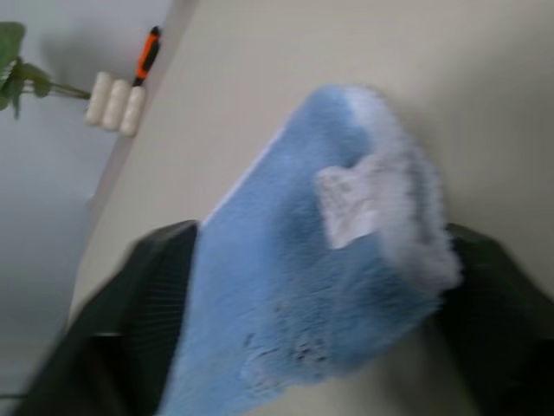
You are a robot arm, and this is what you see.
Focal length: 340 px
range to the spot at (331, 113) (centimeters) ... 12
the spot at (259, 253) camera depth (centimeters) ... 14
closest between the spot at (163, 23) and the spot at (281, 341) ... spot at (281, 341)
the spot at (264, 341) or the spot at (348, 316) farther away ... spot at (264, 341)
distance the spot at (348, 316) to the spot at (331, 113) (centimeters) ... 7
